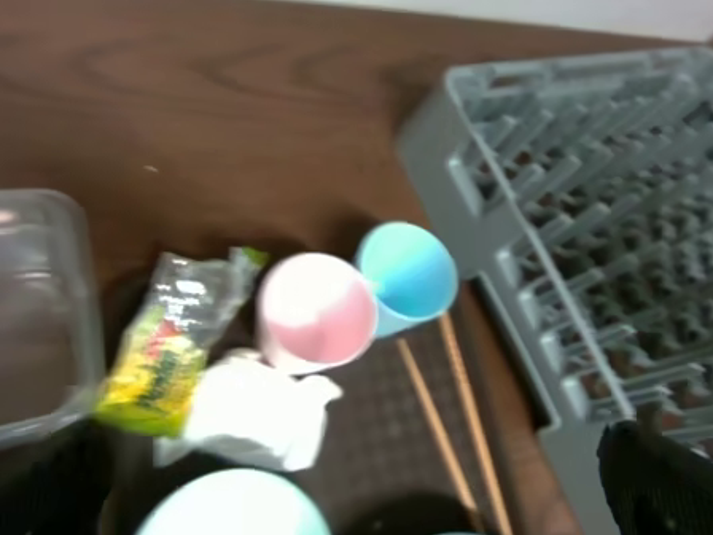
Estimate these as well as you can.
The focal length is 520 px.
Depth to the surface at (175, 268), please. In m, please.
about 0.368 metres
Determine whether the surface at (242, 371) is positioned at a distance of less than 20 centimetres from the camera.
no
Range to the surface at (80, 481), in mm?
about 84 millimetres
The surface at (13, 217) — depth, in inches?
about 11.5 inches
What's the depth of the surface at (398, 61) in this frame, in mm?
about 588 millimetres
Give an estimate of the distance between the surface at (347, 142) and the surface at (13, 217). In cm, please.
about 30.5 centimetres
